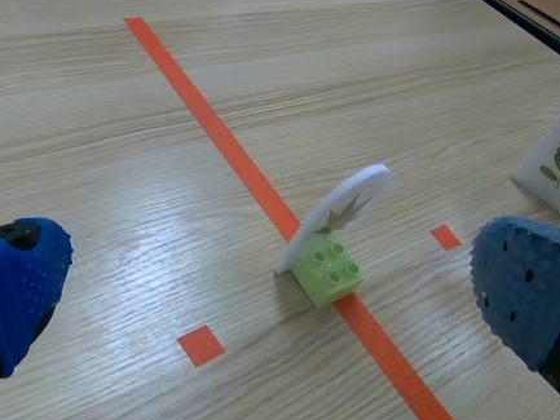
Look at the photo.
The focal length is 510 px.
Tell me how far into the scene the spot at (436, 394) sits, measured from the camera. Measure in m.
0.30 metres
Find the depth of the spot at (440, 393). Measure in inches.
12 inches
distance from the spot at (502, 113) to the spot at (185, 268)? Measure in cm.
40 centimetres
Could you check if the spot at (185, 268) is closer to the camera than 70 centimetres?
Yes
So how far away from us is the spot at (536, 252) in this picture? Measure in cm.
10 centimetres
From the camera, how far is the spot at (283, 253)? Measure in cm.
32 centimetres
